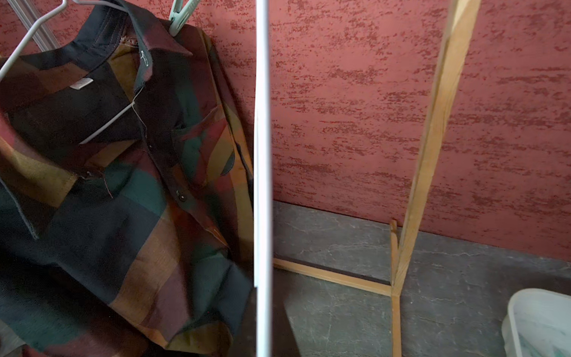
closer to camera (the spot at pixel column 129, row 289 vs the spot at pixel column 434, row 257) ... The spot at pixel column 129, row 289.
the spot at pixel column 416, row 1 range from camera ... 30.1 centimeters.
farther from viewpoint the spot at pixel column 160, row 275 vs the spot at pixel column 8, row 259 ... The spot at pixel column 160, row 275.
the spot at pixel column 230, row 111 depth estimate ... 45.2 centimeters.
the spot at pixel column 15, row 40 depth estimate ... 51.7 centimeters.
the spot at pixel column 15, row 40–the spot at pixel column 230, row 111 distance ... 57.6 centimeters.
